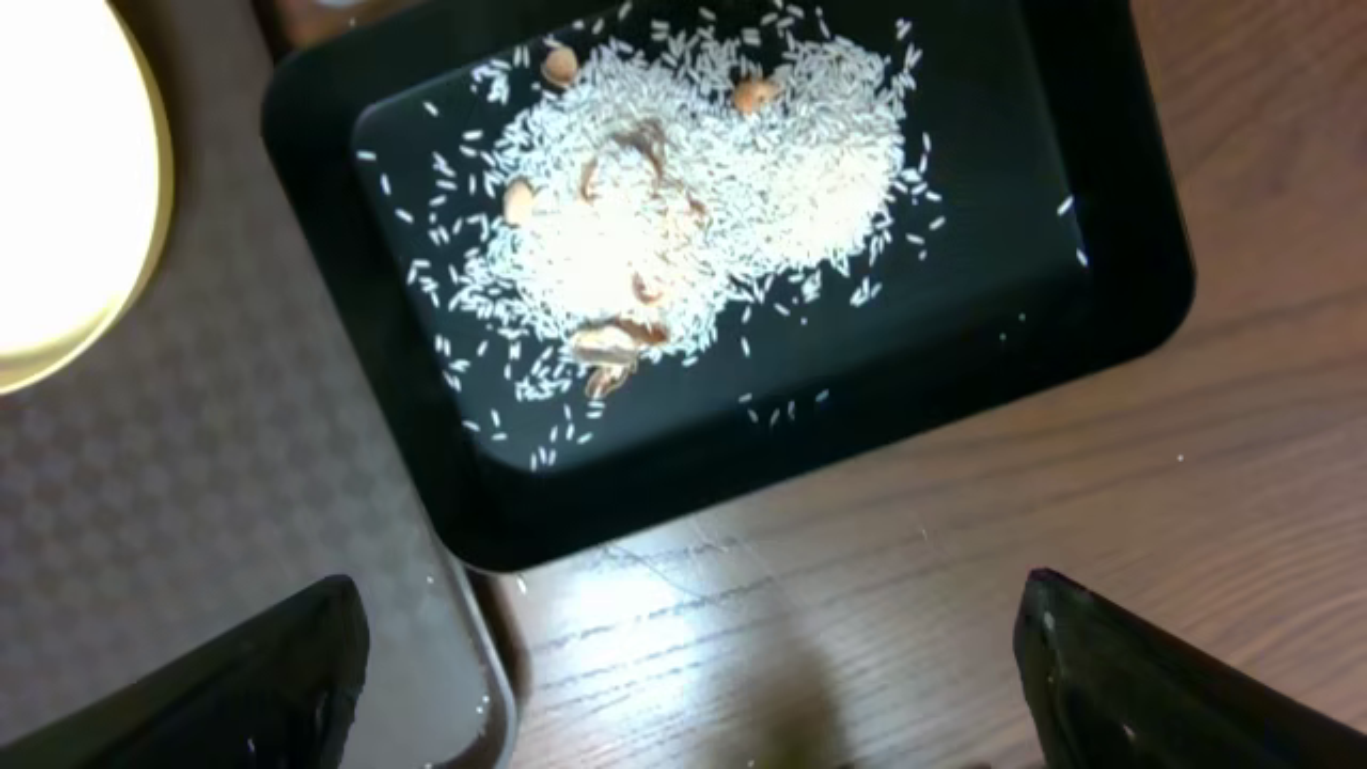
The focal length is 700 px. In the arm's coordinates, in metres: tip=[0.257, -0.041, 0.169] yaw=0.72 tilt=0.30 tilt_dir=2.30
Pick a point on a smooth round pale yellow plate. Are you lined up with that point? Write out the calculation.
Smooth round pale yellow plate: pixel (82, 124)
Spot straight below the gripper: (680, 413)
Offset right in the image: about -0.222 m
Offset up in the image: about 0.108 m
Image right, in the arm's axes = (cos(yaw), sin(yaw)) = (cos(0.72), sin(0.72)) = (0.752, 0.659)
Image up, in the arm's axes = (-sin(yaw), cos(yaw)) = (-0.659, 0.752)
Move = offset right * image right + offset up * image up = -0.222 * (0.752, 0.659) + 0.108 * (-0.659, 0.752) = (-0.238, -0.065) m
Target = tip + move = (0.257, -0.041) + (-0.238, -0.065) = (0.019, -0.106) m
Length of the move = sqrt((-0.238)^2 + (-0.065)^2) = 0.247 m
Lined up (within 0.02 m)? 0.247 >= 0.02, so no
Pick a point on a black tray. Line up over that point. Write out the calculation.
Black tray: pixel (1009, 317)
Spot straight below the gripper: (680, 413)
Offset right in the image: about 0.127 m
Offset up in the image: about 0.039 m
Image right, in the arm's axes = (cos(yaw), sin(yaw)) = (cos(0.72), sin(0.72)) = (0.752, 0.659)
Image up, in the arm's axes = (-sin(yaw), cos(yaw)) = (-0.659, 0.752)
Move = offset right * image right + offset up * image up = 0.127 * (0.752, 0.659) + 0.039 * (-0.659, 0.752) = (0.070, 0.113) m
Target = tip + move = (0.257, -0.041) + (0.070, 0.113) = (0.327, 0.072) m
Length of the move = sqrt(0.070^2 + 0.113^2) = 0.133 m
Lined up before the move (within 0.02 m)? 0.133 >= 0.02, so no
